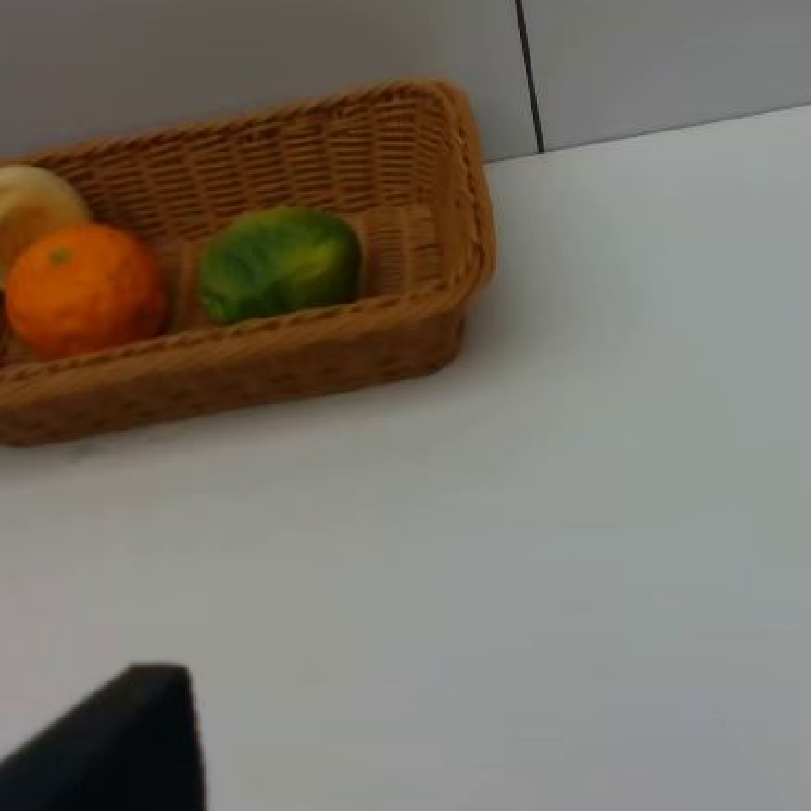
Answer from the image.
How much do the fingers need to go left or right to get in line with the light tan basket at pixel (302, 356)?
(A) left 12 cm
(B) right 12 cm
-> A
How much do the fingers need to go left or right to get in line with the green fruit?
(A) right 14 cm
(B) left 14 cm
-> B
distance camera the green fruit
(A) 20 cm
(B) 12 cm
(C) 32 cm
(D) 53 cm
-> D
